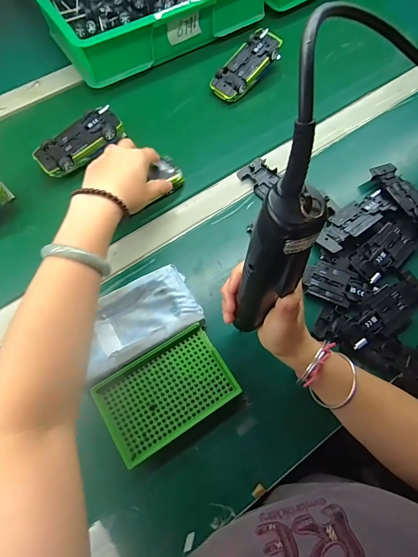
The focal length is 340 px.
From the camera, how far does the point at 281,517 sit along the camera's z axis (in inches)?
9.65

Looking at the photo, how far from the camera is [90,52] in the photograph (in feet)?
1.642

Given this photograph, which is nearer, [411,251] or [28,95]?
[411,251]

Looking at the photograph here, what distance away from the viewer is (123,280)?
0.429m

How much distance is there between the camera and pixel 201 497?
344mm

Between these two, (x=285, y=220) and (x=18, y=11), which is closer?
(x=285, y=220)

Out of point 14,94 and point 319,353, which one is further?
point 14,94

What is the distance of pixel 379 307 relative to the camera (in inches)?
15.80

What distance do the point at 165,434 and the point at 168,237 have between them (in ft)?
0.793

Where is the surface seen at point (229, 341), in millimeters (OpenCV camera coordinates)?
(24, 75, 399)

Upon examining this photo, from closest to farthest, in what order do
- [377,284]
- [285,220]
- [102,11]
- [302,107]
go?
[302,107]
[285,220]
[377,284]
[102,11]

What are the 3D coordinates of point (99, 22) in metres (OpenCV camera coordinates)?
(-0.181, -0.424, 0.555)

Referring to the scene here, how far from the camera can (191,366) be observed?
14.96 inches

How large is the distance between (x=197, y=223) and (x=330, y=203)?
18.9 centimetres

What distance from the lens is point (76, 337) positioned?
28.5 cm

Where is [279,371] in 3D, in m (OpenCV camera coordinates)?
(0.081, 0.107, 0.385)

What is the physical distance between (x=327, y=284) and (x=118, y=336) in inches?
10.33

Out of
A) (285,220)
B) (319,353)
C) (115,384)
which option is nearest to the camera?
(285,220)

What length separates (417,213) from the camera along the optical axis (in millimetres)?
446

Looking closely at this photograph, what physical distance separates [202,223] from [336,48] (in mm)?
464

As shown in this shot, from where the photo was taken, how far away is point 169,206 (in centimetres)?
48.2

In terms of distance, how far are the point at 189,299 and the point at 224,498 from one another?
21.0cm

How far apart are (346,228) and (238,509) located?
1.148ft
